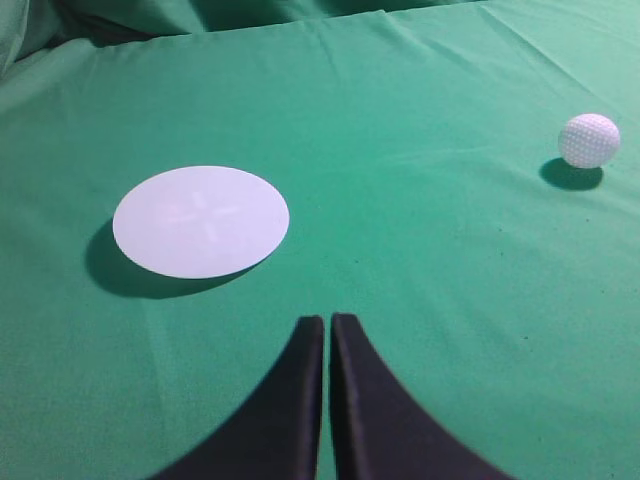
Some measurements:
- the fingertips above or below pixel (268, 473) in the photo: above
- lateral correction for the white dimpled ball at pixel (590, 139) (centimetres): right by 18.8
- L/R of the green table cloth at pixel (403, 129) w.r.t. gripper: right
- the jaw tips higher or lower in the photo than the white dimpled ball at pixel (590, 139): lower
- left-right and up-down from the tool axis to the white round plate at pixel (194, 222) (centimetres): left by 9.2; down by 5.0
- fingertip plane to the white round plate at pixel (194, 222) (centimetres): 22.0
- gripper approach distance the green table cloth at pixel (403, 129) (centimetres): 33.8
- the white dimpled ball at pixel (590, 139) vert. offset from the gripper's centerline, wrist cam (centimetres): up by 0.2
